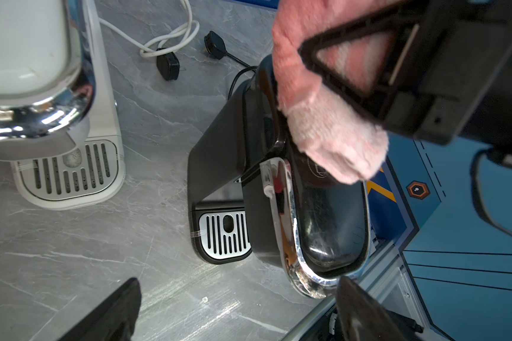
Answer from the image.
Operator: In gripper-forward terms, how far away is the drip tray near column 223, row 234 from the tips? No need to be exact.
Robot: Approximately 8 in.
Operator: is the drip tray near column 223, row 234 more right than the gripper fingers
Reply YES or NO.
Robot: NO.
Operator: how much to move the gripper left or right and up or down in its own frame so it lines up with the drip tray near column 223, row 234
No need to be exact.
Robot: Left: 1 in and down: 6 in.
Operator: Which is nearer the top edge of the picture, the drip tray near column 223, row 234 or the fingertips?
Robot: The drip tray near column 223, row 234.
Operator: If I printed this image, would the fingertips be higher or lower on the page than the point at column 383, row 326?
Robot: Higher.
